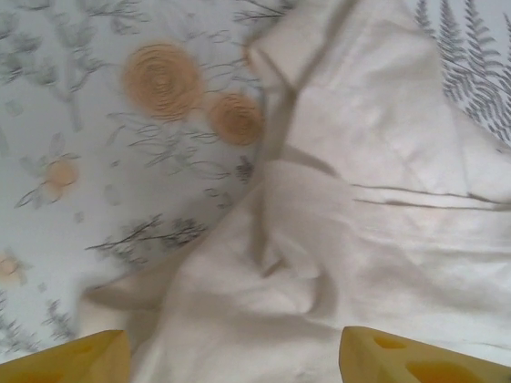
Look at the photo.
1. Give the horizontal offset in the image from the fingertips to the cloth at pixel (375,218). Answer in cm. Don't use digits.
seven centimetres right
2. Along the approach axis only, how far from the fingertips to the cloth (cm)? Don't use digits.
nine centimetres
